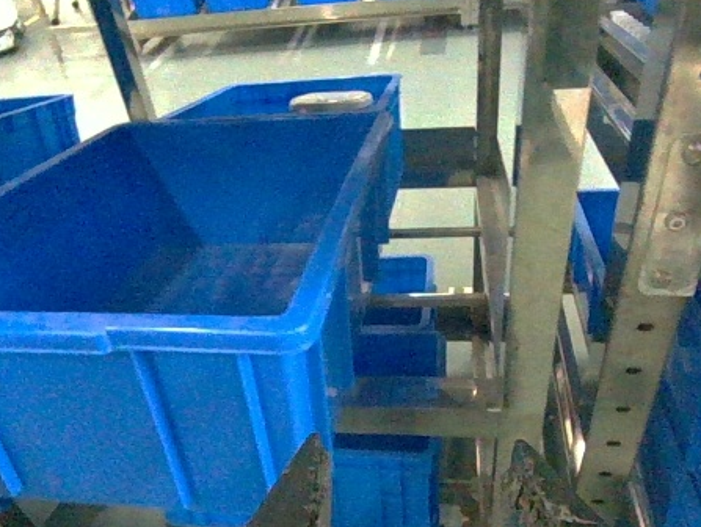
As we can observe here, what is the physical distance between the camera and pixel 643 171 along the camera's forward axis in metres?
0.43

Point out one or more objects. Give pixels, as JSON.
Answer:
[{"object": "large blue bin", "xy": [127, 270]}]

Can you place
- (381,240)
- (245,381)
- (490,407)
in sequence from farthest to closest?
(381,240) → (490,407) → (245,381)

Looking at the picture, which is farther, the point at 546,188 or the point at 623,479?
the point at 623,479

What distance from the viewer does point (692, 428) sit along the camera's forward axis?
62.0 centimetres

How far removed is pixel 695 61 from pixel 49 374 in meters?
0.44

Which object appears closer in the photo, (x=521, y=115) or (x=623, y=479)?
(x=521, y=115)

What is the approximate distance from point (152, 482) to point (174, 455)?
0.146 ft

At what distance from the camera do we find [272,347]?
34.5 cm

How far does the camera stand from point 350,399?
539 mm

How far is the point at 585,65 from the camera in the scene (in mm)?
369

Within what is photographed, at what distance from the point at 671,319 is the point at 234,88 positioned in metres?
0.90

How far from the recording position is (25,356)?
1.245ft

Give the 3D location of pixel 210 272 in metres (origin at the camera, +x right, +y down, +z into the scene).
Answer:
(-0.181, 0.013, 0.798)

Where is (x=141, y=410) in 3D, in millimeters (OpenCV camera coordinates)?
(-136, 95, 394)

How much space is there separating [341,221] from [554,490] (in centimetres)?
38.2

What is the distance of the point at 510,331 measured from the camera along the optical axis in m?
0.50

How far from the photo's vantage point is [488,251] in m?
0.83
